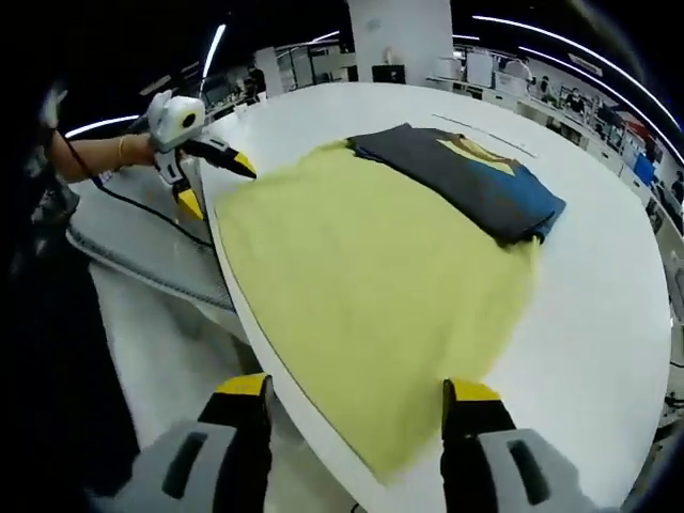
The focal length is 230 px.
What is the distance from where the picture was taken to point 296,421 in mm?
116

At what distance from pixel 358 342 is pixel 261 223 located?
171mm

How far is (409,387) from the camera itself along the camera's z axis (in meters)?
0.12

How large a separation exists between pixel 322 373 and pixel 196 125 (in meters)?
0.35

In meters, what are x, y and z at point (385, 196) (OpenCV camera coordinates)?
(0.035, -0.087, 0.239)

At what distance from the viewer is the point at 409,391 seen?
12.2cm

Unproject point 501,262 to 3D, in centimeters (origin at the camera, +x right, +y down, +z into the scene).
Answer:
(13.2, -1.1, 17.0)

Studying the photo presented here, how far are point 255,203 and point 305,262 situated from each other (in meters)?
0.14

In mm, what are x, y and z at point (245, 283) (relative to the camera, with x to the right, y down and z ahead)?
(-96, 8, 185)

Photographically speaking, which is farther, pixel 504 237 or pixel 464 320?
pixel 504 237

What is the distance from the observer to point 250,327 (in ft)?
0.52

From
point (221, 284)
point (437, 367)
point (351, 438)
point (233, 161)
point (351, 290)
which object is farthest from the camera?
point (233, 161)

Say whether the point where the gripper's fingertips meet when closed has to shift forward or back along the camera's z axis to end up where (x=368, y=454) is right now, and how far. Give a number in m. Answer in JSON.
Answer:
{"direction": "back", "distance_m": 0.028}

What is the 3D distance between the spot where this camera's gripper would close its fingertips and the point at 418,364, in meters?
0.03

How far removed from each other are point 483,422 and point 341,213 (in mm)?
214

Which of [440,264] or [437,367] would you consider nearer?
[437,367]

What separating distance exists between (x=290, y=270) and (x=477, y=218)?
0.622ft

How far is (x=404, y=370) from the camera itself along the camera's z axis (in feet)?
0.43

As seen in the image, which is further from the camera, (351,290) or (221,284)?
(221,284)

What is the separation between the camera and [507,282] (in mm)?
158

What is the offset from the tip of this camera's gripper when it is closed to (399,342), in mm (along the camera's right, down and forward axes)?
(19, -10, 14)

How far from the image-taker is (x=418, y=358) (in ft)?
0.44

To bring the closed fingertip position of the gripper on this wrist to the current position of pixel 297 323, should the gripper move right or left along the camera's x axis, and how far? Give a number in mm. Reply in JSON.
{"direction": "left", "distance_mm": 52}

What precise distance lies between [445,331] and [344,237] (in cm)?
11.9

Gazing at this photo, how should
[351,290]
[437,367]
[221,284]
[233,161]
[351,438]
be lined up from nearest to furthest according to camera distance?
[351,438] < [437,367] < [351,290] < [221,284] < [233,161]

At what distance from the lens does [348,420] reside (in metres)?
0.11

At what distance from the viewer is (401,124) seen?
383 mm
